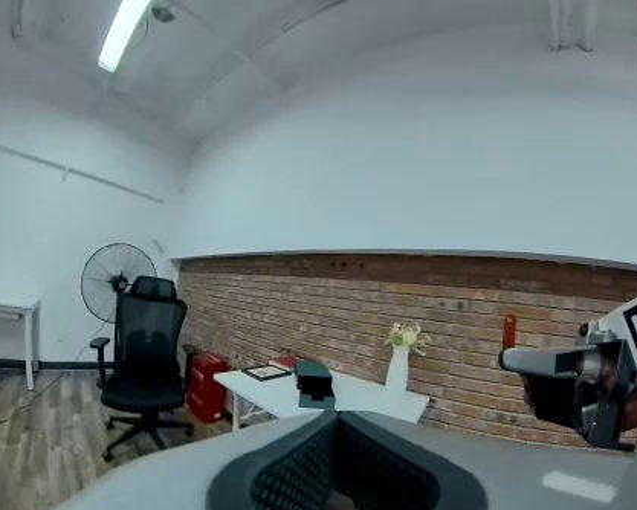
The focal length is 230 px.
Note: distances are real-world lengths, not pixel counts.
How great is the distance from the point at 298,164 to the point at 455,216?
3.652 feet

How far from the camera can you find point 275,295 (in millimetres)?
1620

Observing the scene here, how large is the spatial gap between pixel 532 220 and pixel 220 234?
2145 mm

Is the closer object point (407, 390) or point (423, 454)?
point (423, 454)

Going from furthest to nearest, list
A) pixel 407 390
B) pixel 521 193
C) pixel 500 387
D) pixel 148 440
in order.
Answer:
pixel 148 440 > pixel 407 390 > pixel 521 193 > pixel 500 387

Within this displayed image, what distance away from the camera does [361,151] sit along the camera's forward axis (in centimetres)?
133.6

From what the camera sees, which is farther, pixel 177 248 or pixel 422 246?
pixel 177 248

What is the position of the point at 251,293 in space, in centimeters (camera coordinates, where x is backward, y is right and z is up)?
(-178.8, -53.8, -30.0)

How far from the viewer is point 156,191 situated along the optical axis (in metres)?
2.666

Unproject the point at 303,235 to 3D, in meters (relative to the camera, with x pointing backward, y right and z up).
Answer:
(-1.412, -0.092, 0.117)

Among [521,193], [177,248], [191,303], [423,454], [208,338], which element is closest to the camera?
[423,454]

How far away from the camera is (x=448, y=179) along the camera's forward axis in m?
0.995

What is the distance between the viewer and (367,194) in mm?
1225

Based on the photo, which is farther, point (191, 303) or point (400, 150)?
point (191, 303)

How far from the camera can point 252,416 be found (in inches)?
39.82

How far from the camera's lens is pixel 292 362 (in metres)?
1.165

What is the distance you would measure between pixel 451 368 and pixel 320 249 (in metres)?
0.915

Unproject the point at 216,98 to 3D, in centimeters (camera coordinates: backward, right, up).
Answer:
(-233.2, -113.3, 178.8)

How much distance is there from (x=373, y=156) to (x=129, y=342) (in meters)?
2.016

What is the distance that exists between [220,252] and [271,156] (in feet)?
2.965

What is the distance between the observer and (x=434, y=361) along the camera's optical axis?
3.004 ft

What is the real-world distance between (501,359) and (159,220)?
3.407 meters

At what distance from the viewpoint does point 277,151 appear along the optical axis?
6.027ft
